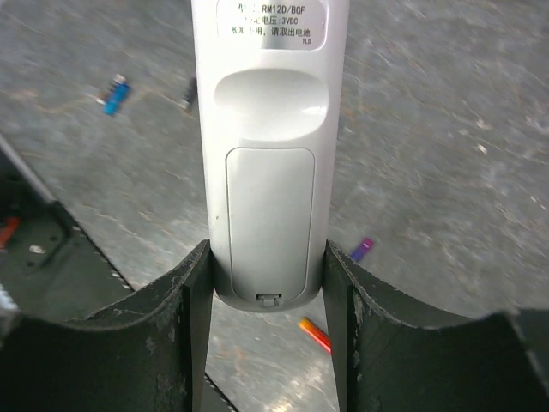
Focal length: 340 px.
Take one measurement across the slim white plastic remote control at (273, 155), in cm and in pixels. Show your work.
Physical span ≈ 4.2 cm
Opposite edges: (203, 155), (334, 155)
Span in the image = 334 - 203 = 131 px
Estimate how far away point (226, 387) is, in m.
0.334
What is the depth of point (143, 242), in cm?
37.2
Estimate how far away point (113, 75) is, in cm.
41.1
